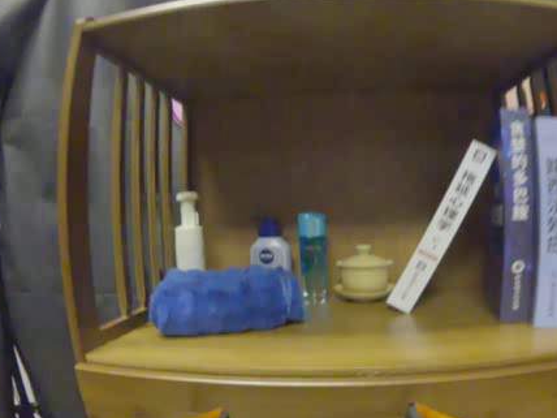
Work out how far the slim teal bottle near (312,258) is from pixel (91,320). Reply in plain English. Straight-line distance, the slim teal bottle near (312,258) to pixel (91,320): 12.7 in.
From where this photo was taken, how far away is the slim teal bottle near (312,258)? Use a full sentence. From the lens, the slim teal bottle near (312,258) is about 23.6 in away.
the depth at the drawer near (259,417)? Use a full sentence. The distance between the lens and the drawer near (259,417) is 12.4 in.
